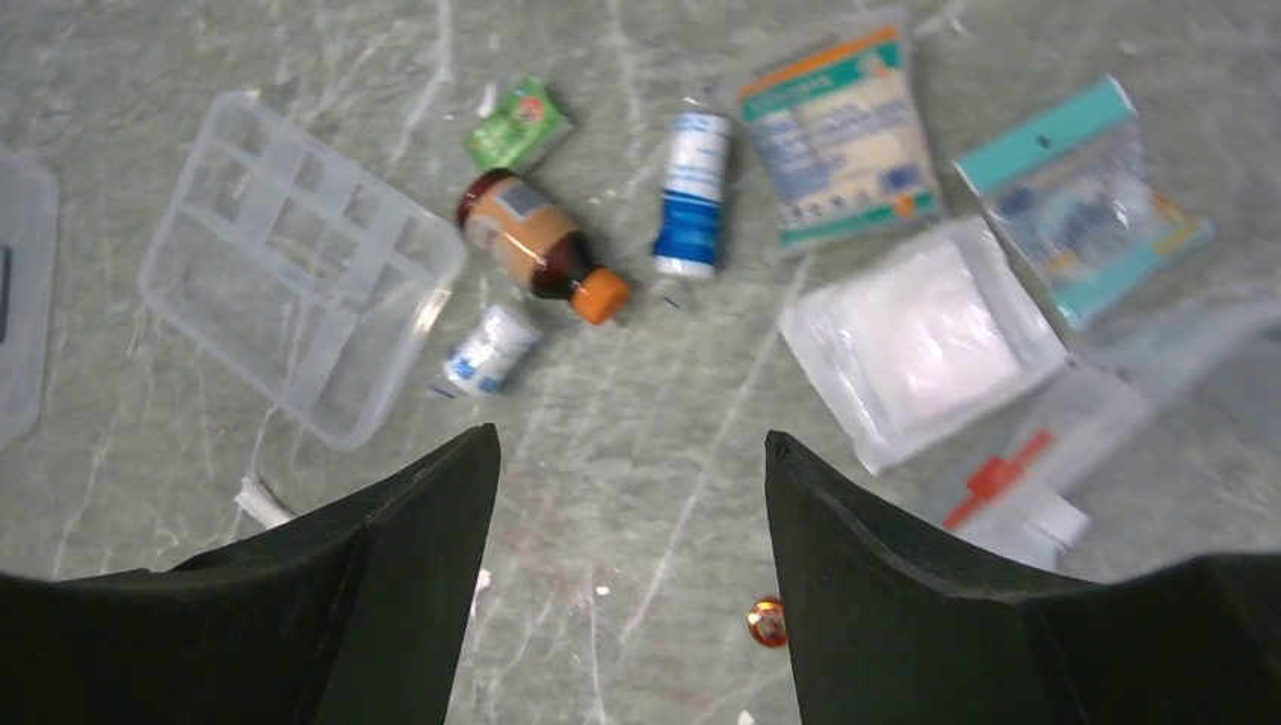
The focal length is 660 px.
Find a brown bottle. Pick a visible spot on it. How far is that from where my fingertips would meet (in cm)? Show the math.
Where the fingertips would meet: pixel (627, 442), depth ≈ 14.9 cm
Brown bottle: pixel (514, 222), depth ≈ 34.4 cm
Ahead = object depth − fingertip depth = 34.4 − 14.9 = 19.5 cm
Right of the fingertips ≈ -6.7 cm
Down from the fingertips ≈ -9.0 cm
Straight-line distance = √(ahead² + right² + down²) = √(19.5² + (-6.7)² + (-9.0)²) = 22.5 cm
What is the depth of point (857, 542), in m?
0.082
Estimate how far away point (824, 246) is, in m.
0.346
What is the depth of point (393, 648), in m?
0.091
